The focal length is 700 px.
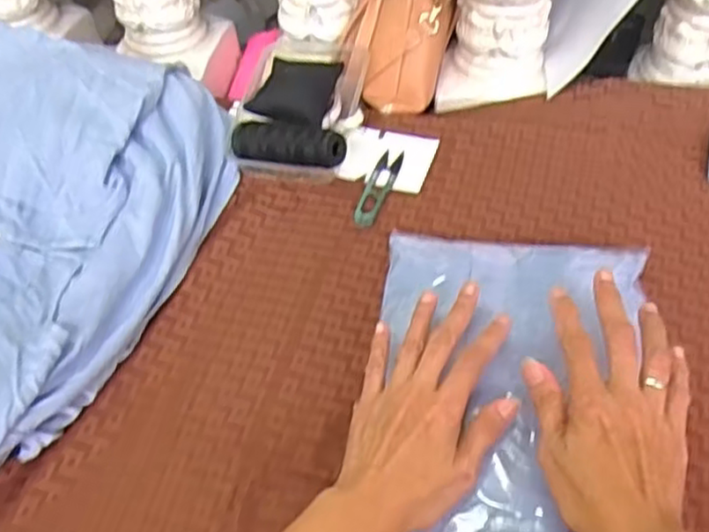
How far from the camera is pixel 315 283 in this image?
613mm

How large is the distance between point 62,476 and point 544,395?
34.8 centimetres

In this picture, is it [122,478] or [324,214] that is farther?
[324,214]

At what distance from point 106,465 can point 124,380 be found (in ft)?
0.226

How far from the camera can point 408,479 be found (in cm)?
42.8

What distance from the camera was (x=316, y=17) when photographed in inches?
30.17

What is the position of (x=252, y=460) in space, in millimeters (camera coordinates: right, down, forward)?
(-75, 142, 511)

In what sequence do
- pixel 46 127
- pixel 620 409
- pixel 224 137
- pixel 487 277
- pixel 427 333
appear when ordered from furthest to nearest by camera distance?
pixel 224 137, pixel 46 127, pixel 487 277, pixel 427 333, pixel 620 409

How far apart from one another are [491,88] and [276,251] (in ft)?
1.030

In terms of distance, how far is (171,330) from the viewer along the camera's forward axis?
584 millimetres

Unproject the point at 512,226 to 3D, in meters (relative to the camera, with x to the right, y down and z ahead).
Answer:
(0.145, -0.036, 0.639)

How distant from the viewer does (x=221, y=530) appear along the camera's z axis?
48.2cm

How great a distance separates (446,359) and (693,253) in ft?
0.894

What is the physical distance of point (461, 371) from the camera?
47.3cm

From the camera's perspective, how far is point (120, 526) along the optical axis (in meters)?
0.486

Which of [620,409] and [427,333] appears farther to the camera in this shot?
[427,333]

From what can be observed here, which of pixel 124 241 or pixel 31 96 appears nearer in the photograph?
pixel 124 241

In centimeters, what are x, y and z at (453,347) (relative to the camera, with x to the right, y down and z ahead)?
(6.9, 5.7, 48.5)

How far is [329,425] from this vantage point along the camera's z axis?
1.705ft

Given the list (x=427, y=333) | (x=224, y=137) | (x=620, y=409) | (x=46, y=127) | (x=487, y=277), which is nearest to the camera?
(x=620, y=409)

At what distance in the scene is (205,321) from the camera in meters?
0.591

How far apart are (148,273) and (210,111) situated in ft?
0.688

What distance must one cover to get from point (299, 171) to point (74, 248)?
0.742 feet
